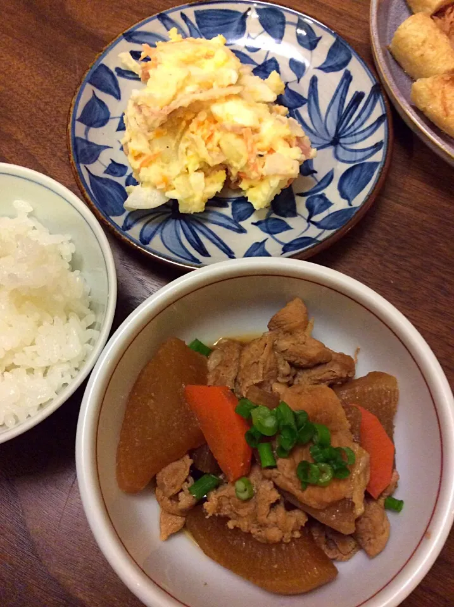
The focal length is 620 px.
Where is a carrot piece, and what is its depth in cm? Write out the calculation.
Pixel: (376, 451)
Opposite edges: (368, 411), (377, 498)
Apparent size = sqrt((377 - 368)^2 + (498 - 411)^2) = 87 px
Real size ≈ 3.9 cm
Depth = focal length * real size / apparent size = 620 * 3.9 / 87 = 27.8 cm
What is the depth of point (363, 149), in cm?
34.9
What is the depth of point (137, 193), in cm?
34.4
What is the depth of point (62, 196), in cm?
30.7
